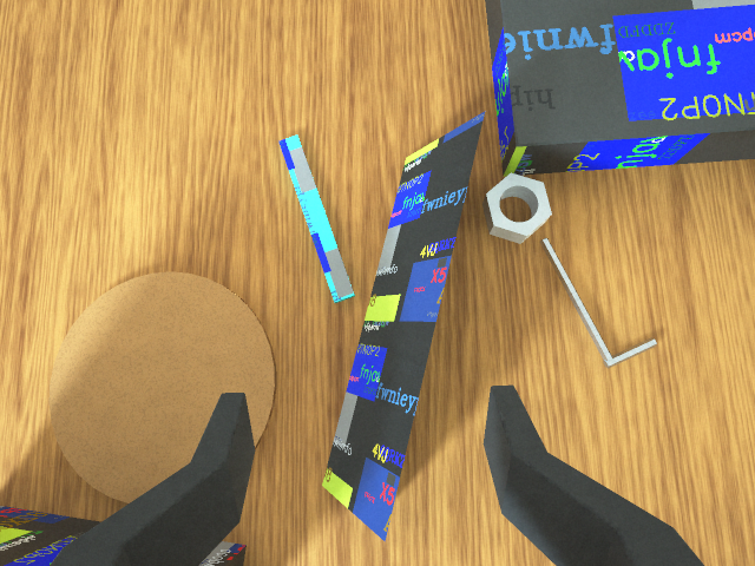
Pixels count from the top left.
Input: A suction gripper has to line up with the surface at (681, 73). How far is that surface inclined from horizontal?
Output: about 0°
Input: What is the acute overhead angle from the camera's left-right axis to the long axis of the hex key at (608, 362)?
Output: about 66°
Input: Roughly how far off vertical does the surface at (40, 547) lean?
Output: about 0°
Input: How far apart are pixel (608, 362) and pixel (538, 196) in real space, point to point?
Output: about 8 centimetres
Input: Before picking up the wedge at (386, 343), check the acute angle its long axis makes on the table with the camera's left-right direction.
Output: about 76°
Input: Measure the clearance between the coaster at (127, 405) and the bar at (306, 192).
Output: about 3 centimetres
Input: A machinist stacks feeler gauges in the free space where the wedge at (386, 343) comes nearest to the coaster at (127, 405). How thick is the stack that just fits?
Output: about 3 centimetres
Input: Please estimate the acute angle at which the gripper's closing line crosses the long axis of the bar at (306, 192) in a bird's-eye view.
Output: about 72°
